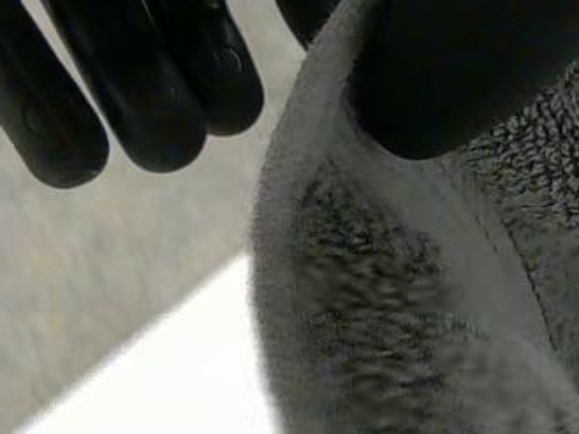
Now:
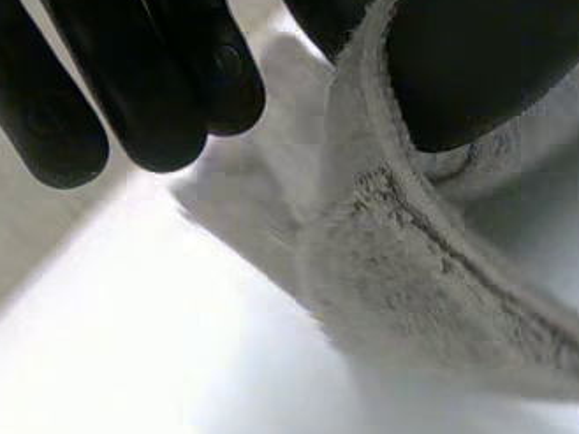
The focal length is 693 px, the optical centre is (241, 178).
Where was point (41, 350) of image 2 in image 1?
out of view
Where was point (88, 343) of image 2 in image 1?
out of view
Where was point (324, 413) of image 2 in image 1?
out of view
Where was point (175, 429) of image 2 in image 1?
out of view
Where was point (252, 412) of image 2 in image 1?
out of view
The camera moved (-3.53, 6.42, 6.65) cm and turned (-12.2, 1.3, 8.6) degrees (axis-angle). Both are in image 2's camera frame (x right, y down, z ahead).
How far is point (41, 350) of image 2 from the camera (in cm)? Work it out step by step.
Same point in image 1: out of view, so can't triangulate
Estimated depth ≈ 49.9 cm
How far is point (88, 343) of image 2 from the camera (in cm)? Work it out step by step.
Same point in image 1: out of view, so can't triangulate
Estimated depth ≈ 46.9 cm
